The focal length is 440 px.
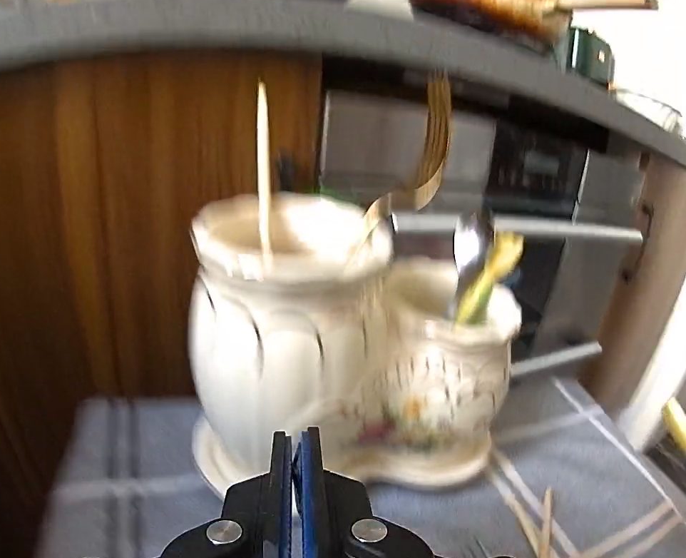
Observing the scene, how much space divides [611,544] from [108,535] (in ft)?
1.018

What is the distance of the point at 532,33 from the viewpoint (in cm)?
62.7

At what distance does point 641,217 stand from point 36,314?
34.80 inches

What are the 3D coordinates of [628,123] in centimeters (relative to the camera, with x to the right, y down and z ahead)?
(40.8, -23.4, 50.2)

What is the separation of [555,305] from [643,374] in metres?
0.665

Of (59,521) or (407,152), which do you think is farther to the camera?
(407,152)

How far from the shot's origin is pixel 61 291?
320 mm

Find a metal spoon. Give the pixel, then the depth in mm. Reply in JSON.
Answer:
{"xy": [473, 245], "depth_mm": 249}

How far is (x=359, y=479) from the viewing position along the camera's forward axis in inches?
8.99

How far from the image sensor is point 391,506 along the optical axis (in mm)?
233

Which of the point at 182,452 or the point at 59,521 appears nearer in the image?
the point at 59,521

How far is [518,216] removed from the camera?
51.6 cm

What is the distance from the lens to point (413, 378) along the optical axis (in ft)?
0.657

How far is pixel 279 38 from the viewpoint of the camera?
0.293 meters

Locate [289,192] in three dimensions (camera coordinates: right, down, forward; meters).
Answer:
(-0.043, -0.073, 0.361)

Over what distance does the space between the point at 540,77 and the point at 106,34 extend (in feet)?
1.343

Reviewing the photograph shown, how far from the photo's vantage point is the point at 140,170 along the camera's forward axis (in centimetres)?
31.5

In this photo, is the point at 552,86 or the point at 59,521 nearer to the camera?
the point at 59,521
